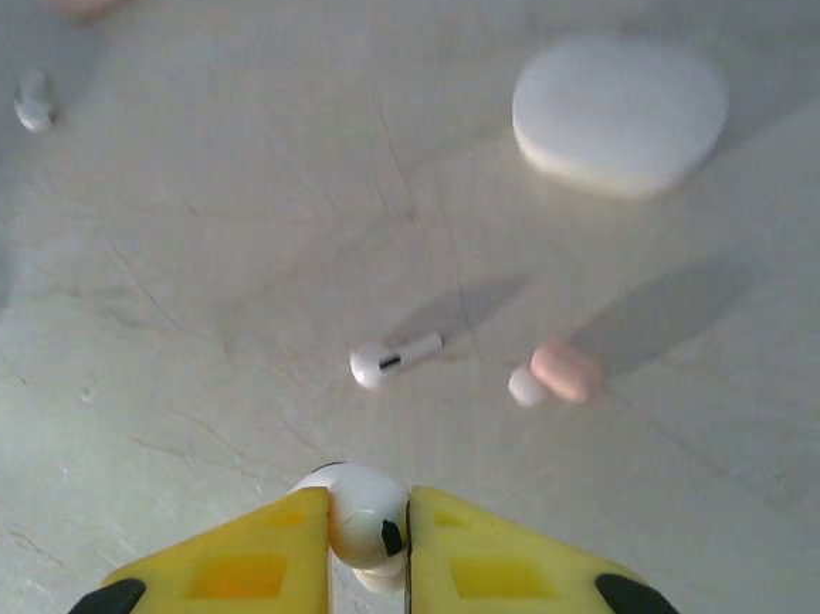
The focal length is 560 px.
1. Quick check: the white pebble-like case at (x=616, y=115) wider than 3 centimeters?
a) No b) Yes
b
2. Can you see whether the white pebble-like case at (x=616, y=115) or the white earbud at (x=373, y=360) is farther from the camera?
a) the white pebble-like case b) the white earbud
b
